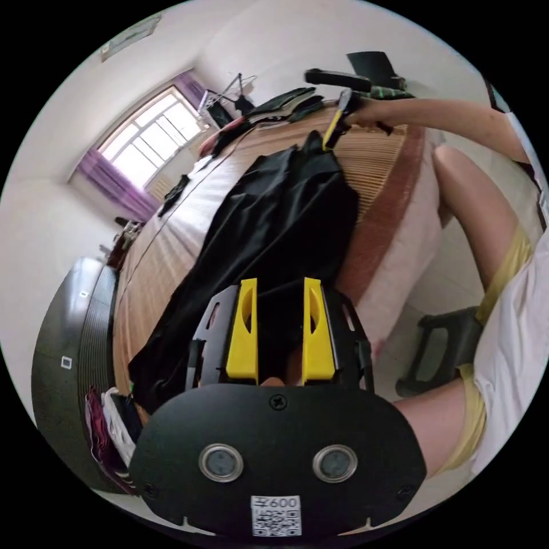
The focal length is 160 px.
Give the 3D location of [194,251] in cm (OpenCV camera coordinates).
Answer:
(-25.0, -8.1, 45.0)

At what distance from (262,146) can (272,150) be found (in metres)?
0.144

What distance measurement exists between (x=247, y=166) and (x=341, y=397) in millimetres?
748

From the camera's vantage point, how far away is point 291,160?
39.9 cm

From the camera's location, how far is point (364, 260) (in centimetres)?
21.5

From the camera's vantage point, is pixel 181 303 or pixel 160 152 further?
pixel 160 152

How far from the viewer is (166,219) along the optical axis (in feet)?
2.727

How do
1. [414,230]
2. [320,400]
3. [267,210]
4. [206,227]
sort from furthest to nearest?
[206,227], [267,210], [414,230], [320,400]

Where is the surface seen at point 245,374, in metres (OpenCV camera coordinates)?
(-0.014, 0.042, 0.062)

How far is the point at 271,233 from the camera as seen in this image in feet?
0.976

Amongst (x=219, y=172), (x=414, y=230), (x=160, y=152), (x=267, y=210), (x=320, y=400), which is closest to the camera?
(x=320, y=400)

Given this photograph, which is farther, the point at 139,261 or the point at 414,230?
the point at 139,261

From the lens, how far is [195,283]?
340mm

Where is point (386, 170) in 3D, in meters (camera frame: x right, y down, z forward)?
(0.235, -0.232, 0.249)

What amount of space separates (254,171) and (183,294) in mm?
463

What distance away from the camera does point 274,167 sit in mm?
445

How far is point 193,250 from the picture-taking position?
1.502 ft

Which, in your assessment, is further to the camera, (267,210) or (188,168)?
(188,168)

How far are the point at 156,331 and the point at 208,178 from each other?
2.721 ft

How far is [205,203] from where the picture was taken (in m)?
0.591

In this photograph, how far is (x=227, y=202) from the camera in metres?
0.452

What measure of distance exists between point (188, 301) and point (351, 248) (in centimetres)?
34.8

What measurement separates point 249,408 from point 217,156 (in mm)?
1425
